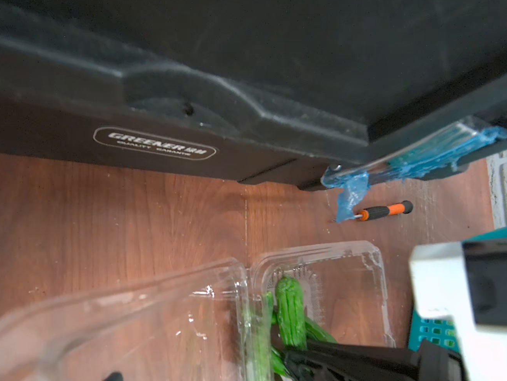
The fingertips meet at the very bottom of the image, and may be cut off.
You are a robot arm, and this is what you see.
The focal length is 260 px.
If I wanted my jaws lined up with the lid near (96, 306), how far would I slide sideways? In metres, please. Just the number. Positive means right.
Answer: -0.077
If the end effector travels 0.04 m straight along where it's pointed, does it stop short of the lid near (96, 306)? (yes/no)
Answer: yes
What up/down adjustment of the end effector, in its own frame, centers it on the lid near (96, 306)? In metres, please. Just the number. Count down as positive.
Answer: 0.023
